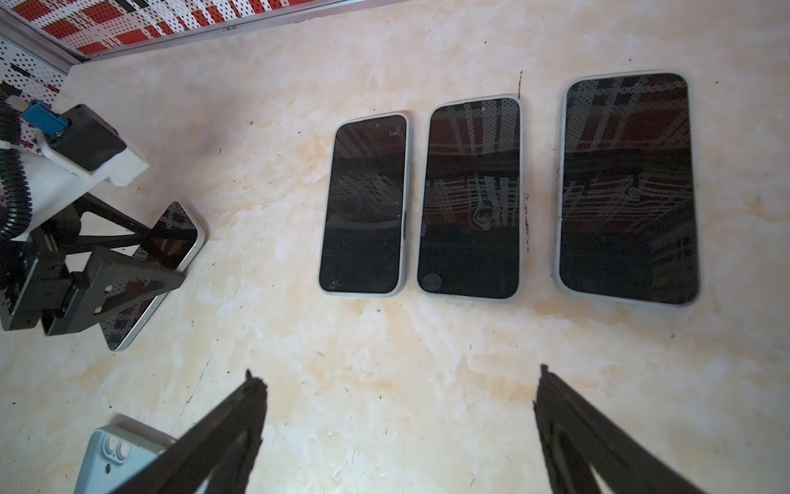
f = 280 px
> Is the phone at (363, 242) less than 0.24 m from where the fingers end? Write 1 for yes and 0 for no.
1
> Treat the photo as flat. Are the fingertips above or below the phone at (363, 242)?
below
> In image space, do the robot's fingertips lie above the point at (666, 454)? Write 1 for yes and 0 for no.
1
